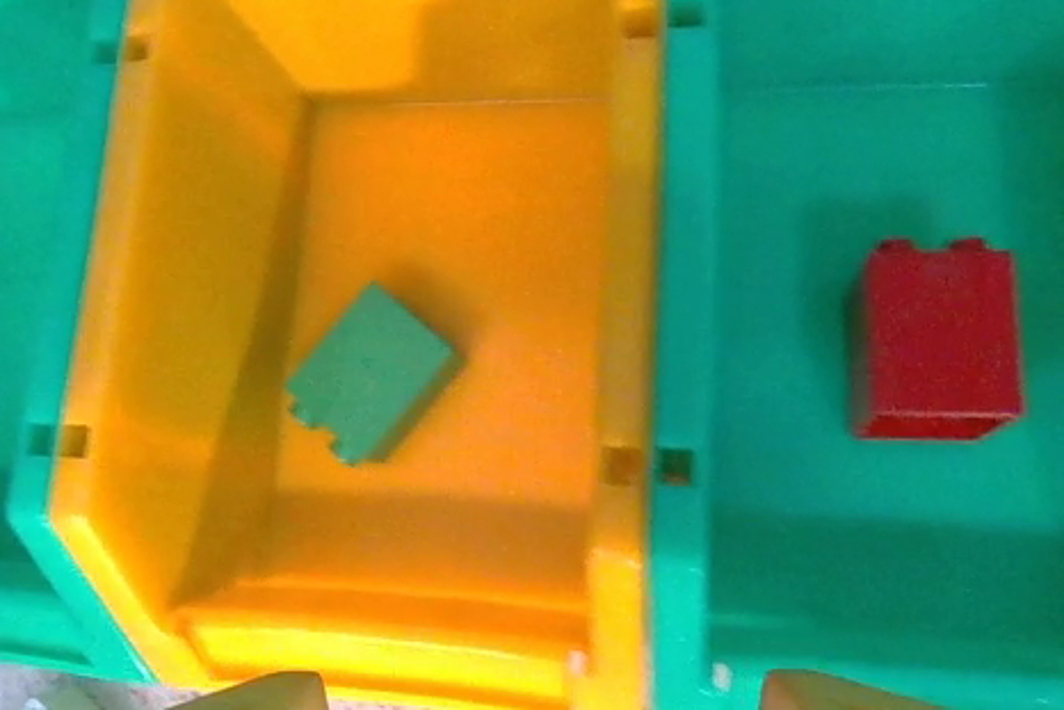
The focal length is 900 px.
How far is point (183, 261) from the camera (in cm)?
21.1
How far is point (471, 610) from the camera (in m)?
0.22
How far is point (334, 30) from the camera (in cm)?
23.3
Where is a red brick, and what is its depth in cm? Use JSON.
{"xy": [934, 341], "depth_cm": 19.7}
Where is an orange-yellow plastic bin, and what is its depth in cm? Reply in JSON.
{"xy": [206, 172], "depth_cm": 22.0}
